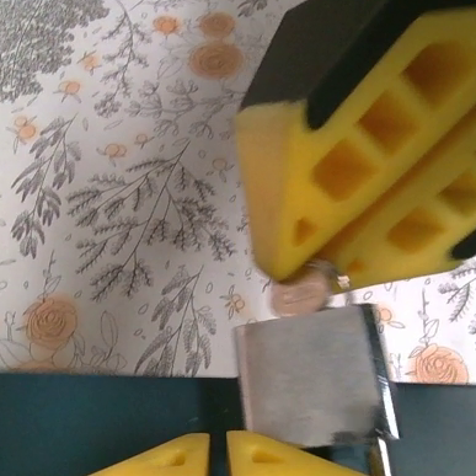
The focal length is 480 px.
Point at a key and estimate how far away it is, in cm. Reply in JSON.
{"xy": [297, 294], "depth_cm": 10.6}
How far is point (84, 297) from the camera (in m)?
0.26
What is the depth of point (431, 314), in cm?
25.3
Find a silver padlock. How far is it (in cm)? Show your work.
Location: (305, 372)
Opposite edges: (244, 410), (391, 389)
Size in pixels = sqrt((391 - 244)^2 + (410 - 389)^2) = 148 px
Real size: about 2.8 cm
Depth = focal length * real size / size in pixels = 480 * 2.8 / 148 = 9.1 cm
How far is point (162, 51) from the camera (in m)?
0.35
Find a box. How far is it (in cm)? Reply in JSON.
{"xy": [84, 415], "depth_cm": 10.6}
